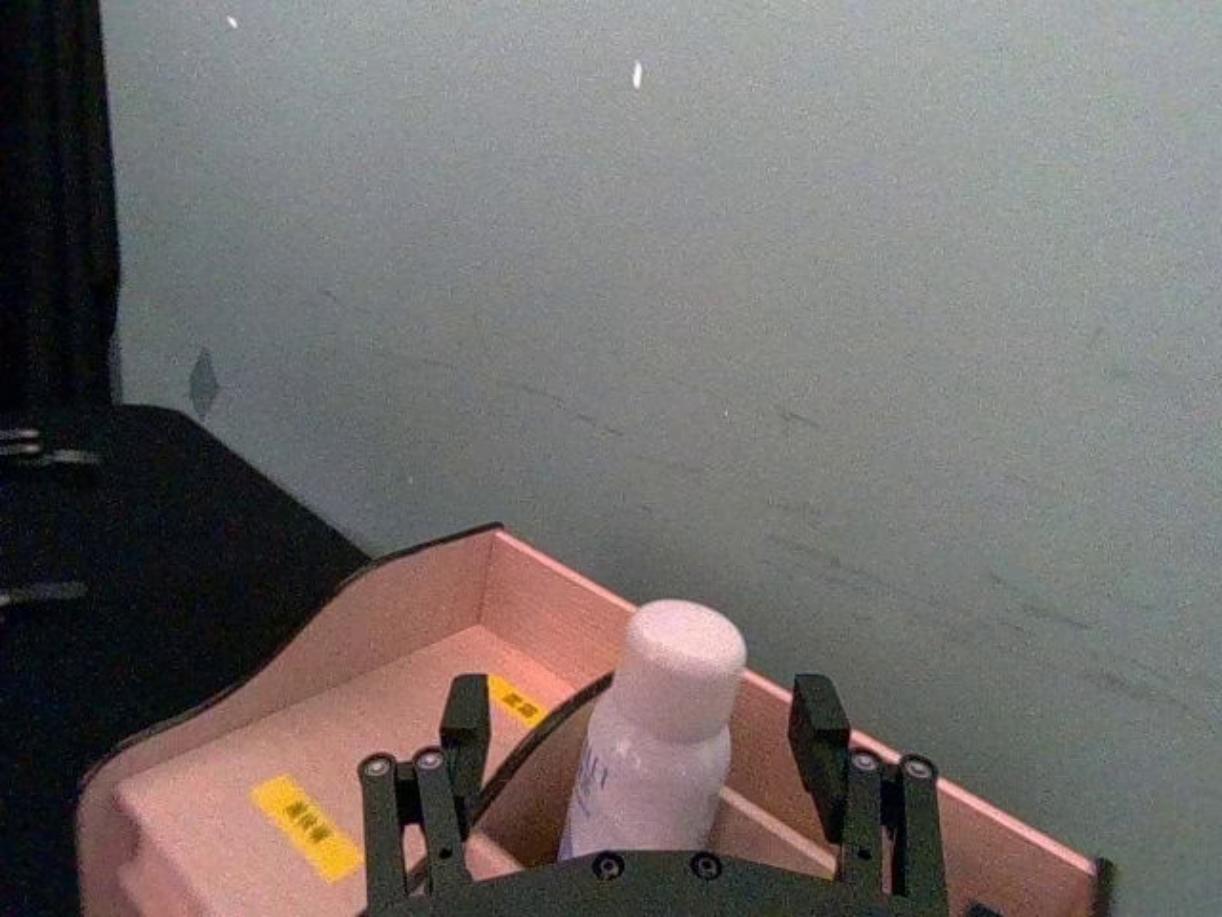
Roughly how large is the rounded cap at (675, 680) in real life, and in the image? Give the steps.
True size ≈ 3.9 cm
Opposite edges: (660, 736), (698, 603)
Size in pixels = √((698 - 660)² + (736 - 603)²) = 138 px
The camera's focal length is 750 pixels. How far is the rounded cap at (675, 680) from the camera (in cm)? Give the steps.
Distance = focal length × true size / size in pixels = 750 × 3.9 / 138 = 21.2 cm
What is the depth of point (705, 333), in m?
0.378
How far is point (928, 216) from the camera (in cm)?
30.3
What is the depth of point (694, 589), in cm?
40.7
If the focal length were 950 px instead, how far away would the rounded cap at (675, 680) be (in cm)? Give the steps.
Distance = focal length × true size / size in pixels = 950 × 3.9 / 138 = 26.8 cm
